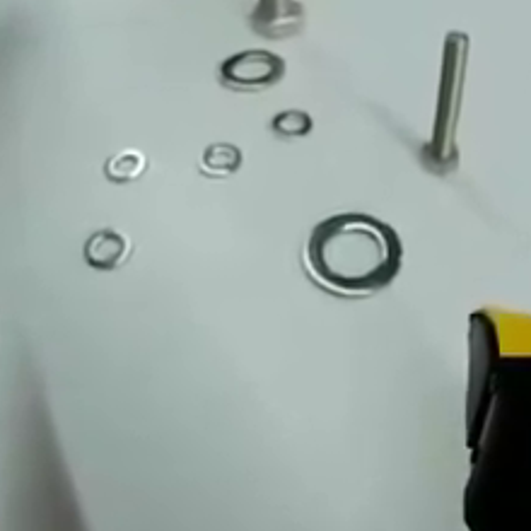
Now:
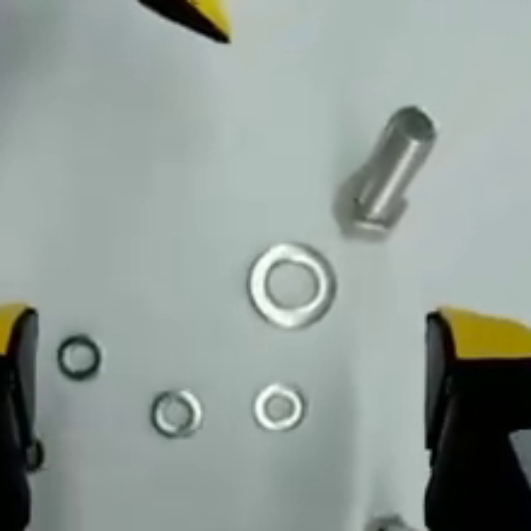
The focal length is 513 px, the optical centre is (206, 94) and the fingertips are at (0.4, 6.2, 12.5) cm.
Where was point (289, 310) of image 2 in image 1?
[254, 81]
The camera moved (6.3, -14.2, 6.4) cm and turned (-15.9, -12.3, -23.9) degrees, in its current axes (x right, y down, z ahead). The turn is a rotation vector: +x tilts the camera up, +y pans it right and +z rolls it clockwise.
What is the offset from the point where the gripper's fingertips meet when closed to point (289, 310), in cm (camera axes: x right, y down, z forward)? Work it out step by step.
Same point in image 1: (254, 81)
Lens distortion: significant, but it mostly cancels in the depth
Without the rotation = (254, 81) rotated by (15.9, 12.3, 23.9) degrees = (403, -19)
Parallax in y = -19 - 310 = -329 px
Pixels from centre = -19 - 94 = -113 px
Depth = (focal length * move down - pixels from centre * move ahead) / parallax = (513 * (-14.2) - (-113) * 6.4) / (-329) = (-7284.6 - (-723.2)) / (-329) = -6561.4 / (-329) = 19.9 cm
Right of the camera ≈ 3.5 cm
Down from the camera ≈ 9.1 cm
From the fingertips = (right, down, depth) - fingertips = (3.5, 9.1, 19.9) - (0.4, 6.2, 12.5) = (3.1, 2.9, 7.4) cm
Is that point where the fingertips would close? no
